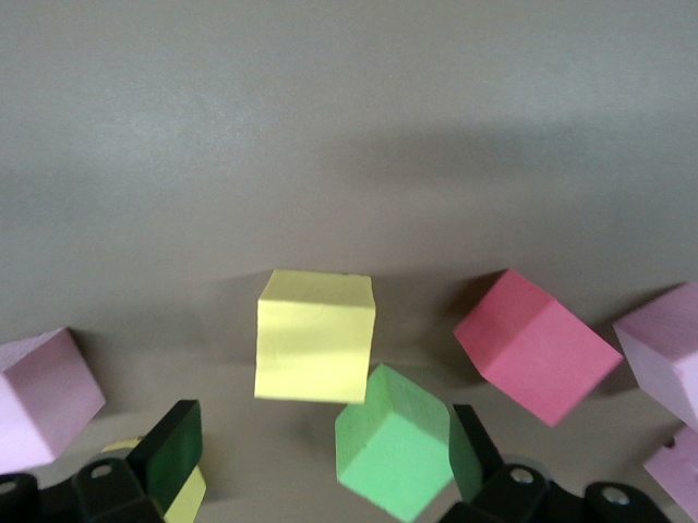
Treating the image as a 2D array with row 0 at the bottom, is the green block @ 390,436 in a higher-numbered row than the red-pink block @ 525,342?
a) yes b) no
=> b
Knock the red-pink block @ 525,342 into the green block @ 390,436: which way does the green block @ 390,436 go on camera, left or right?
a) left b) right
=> a
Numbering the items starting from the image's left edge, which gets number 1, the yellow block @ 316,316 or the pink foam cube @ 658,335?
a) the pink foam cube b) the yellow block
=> b
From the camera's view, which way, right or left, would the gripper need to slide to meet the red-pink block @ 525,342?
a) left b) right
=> b
